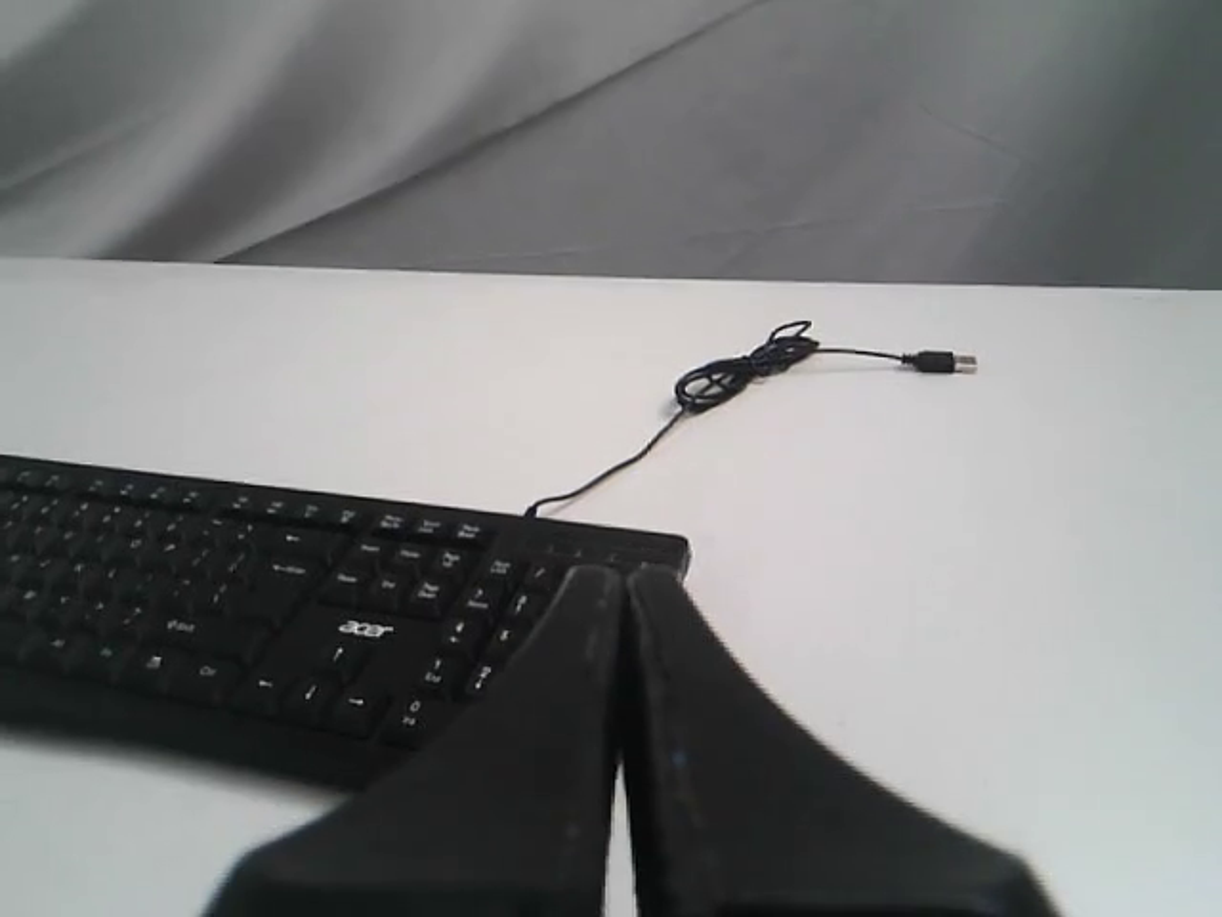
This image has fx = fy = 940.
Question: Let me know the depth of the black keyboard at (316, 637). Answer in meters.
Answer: 0.369m

